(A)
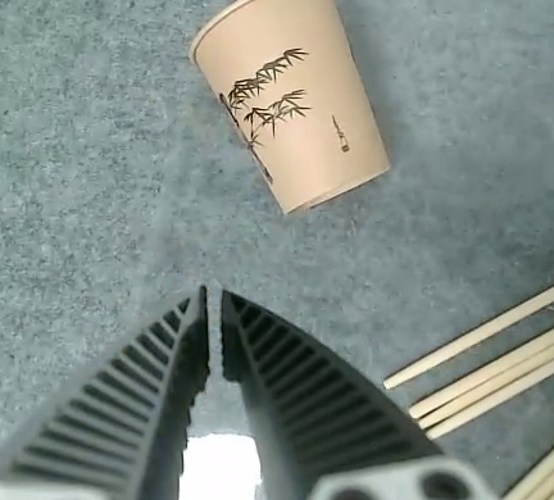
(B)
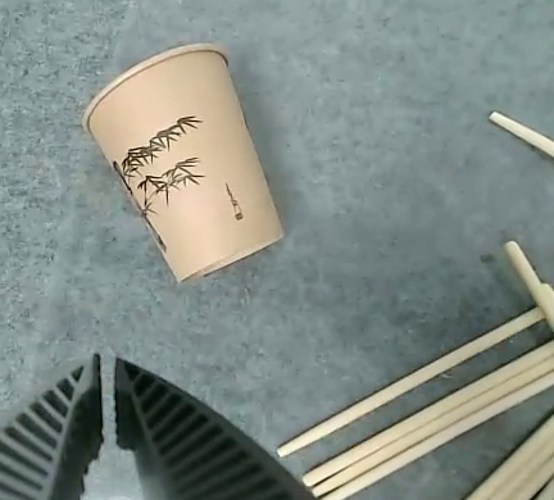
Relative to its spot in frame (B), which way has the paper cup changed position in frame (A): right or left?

Right

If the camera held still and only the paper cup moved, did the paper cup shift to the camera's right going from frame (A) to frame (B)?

No

